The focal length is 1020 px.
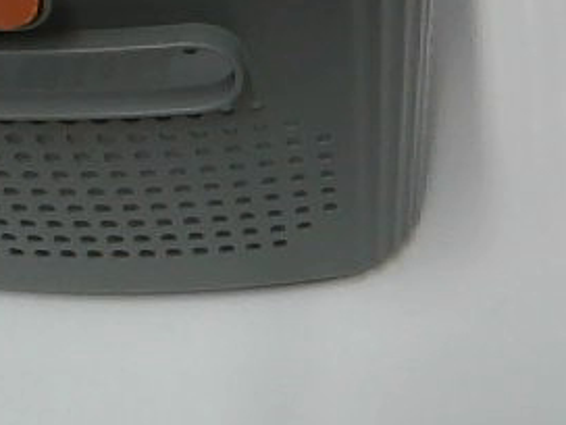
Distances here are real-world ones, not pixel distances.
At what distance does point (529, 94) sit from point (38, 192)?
228 mm

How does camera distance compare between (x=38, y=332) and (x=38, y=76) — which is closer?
(x=38, y=76)

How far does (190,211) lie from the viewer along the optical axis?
0.365 m

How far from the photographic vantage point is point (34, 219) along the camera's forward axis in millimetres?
377

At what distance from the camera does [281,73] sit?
301 millimetres

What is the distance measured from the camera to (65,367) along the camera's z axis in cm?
40.7

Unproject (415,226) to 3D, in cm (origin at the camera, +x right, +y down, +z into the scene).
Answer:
(5.5, 0.6, 42.5)

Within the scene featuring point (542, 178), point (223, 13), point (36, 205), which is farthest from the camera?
point (542, 178)

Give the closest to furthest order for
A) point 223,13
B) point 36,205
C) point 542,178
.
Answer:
point 223,13
point 36,205
point 542,178

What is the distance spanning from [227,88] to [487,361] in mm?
156

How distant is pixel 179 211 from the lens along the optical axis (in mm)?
365

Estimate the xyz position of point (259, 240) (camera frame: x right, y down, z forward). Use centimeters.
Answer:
(-0.9, 1.0, 38.3)

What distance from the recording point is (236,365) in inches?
15.75

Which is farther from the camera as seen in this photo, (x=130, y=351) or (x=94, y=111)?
(x=130, y=351)

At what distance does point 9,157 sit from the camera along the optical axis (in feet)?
1.127

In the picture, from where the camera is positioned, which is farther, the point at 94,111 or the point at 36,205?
the point at 36,205

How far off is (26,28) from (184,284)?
152 millimetres

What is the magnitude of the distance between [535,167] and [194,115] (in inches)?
7.21

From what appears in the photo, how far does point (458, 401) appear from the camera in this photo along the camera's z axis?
0.381m

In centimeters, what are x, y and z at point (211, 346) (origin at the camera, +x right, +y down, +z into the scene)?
(-2.8, 5.2, 40.6)

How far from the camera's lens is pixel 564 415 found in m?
0.373

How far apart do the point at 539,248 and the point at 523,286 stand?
19mm

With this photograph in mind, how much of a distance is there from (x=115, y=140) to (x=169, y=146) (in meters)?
0.017
